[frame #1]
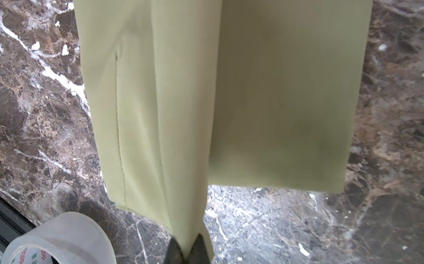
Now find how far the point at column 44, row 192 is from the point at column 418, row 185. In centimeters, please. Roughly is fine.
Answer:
33
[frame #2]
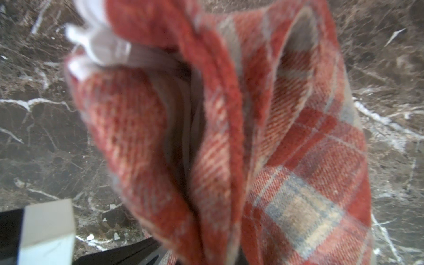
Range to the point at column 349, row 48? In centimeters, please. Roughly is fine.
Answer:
14
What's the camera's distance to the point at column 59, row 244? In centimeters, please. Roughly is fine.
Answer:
8
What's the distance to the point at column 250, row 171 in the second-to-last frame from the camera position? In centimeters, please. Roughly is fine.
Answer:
17
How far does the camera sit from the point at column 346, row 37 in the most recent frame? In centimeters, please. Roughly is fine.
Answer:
13
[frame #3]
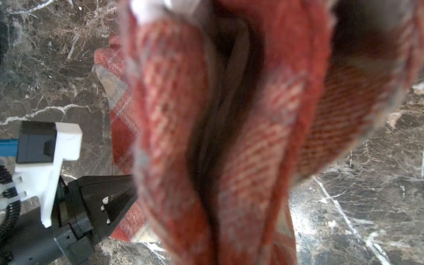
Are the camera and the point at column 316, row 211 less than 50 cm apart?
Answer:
Yep.
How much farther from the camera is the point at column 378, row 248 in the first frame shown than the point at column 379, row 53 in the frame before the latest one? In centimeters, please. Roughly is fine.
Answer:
3
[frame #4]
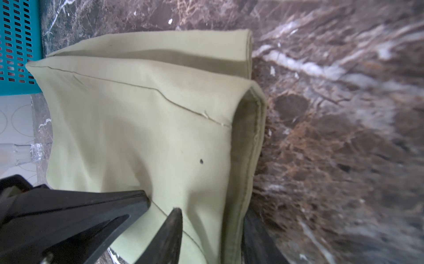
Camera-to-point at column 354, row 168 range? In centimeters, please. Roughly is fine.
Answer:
7
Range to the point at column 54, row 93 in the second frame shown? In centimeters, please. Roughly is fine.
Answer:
18
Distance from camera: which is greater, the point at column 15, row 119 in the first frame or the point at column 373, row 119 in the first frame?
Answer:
point at column 15, row 119 in the first frame
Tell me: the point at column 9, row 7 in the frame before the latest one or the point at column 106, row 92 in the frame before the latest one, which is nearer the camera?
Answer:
point at column 106, row 92 in the frame before the latest one
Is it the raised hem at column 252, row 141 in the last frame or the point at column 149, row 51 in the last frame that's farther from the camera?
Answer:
point at column 149, row 51 in the last frame
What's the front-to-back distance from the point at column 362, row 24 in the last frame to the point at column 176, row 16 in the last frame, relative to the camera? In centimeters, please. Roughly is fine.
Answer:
5
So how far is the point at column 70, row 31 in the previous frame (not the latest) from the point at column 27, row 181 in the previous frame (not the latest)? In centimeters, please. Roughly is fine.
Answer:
23
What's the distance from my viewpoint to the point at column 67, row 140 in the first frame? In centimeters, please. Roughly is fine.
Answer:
21
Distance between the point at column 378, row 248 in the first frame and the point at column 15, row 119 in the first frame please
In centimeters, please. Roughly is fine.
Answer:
35
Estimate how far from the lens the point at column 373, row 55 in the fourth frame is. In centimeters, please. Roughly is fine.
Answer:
6
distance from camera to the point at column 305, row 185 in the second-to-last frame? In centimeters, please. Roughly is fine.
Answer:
22
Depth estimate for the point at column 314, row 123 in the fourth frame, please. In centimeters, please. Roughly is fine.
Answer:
8
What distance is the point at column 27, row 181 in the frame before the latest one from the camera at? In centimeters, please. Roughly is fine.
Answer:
20
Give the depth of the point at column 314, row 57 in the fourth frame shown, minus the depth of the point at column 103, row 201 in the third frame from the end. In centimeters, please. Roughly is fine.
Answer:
-12
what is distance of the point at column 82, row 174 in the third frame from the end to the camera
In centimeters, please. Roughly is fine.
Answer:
19
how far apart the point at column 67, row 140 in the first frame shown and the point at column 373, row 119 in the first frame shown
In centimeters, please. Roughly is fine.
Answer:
26
